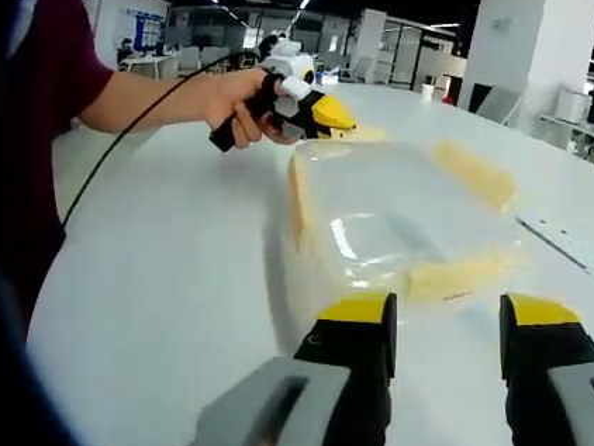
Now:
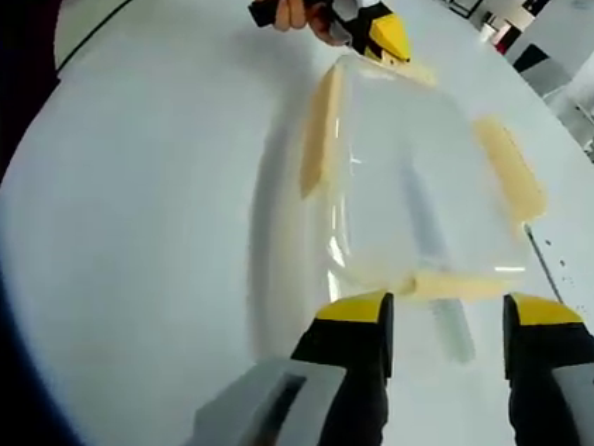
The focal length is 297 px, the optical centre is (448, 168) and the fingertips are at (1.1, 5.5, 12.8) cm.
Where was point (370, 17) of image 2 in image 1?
[309, 105]
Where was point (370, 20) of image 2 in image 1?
[310, 107]
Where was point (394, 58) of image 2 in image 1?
[342, 130]
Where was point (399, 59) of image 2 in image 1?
[346, 129]
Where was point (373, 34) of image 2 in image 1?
[317, 118]
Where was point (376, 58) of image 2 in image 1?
[327, 136]
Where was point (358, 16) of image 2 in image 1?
[299, 109]
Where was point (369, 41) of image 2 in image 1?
[317, 125]
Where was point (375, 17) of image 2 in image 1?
[312, 104]
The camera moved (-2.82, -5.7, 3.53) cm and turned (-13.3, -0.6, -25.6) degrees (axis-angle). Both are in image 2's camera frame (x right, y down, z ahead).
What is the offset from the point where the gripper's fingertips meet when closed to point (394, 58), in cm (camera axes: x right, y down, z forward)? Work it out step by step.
Match in image 1: (342, 130)
Lens distortion: small
With the camera's turn undone = (342, 130) rotated by (13.3, 0.6, 25.6) degrees = (382, 13)
Parallax in y = 13 - 58 = -45 px
Pixels from centre = 13 - 168 = -155 px
Depth = (focal length * move down - pixels from centre * move ahead) / parallax = (297 * (-5.7) - (-155) * 3.53) / (-45) = (-1692.9 - (-547.15)) / (-45) = -1145.75 / (-45) = 25.5 cm
Right of the camera ≈ -4.9 cm
Down from the camera ≈ -10.1 cm
Offset = (right, down, depth) - fingertips = (-4.9, -10.1, 25.5) - (1.1, 5.5, 12.8) = (-6.0, -15.6, 12.7) cm
If I closed now, would that point be between the fingertips? no
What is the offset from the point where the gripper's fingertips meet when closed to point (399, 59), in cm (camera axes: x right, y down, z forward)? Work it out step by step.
Match in image 1: (346, 129)
Lens distortion: small
With the camera's turn undone = (346, 129) rotated by (13.3, 0.6, 25.6) degrees = (386, 14)
Parallax in y = 14 - 59 = -45 px
Pixels from centre = 14 - 168 = -154 px
Depth = (focal length * move down - pixels from centre * move ahead) / parallax = (297 * (-5.7) - (-154) * 3.53) / (-45) = (-1692.9 - (-543.62)) / (-45) = -1149.28 / (-45) = 25.5 cm
Right of the camera ≈ -4.5 cm
Down from the camera ≈ -10.0 cm
Offset = (right, down, depth) - fingertips = (-4.5, -10.0, 25.5) - (1.1, 5.5, 12.8) = (-5.6, -15.5, 12.7) cm
If I closed now, would that point be between the fingertips? no
